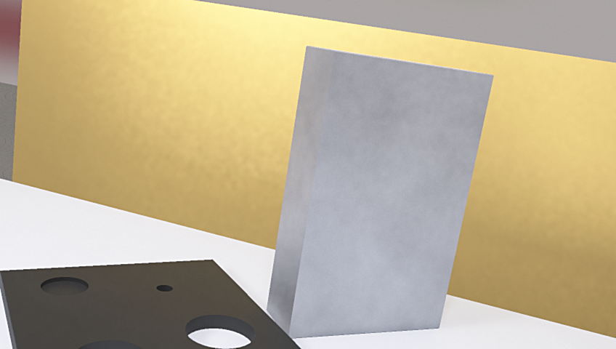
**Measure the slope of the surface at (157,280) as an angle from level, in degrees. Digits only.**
0

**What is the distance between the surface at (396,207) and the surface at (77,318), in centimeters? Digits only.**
26

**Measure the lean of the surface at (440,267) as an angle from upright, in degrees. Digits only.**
0

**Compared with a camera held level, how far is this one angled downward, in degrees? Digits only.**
12

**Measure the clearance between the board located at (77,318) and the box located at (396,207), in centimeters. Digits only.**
1

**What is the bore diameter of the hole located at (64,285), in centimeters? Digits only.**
4

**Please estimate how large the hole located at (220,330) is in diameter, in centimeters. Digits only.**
5

